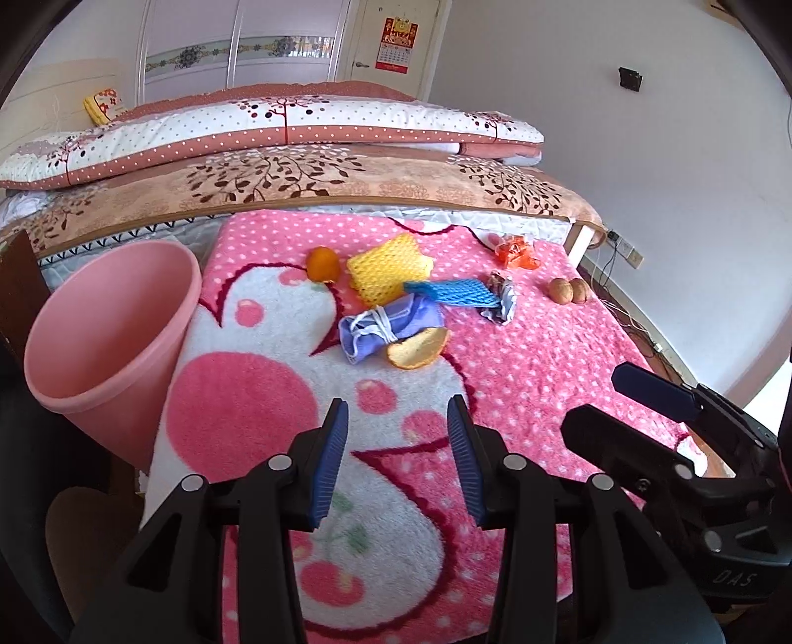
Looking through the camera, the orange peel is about 24.6 centimetres away.
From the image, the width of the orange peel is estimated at 2.8 centimetres.
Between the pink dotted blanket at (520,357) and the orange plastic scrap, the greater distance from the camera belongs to the orange plastic scrap.
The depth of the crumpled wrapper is 30.0 centimetres.
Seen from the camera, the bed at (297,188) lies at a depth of 47.5 centimetres.
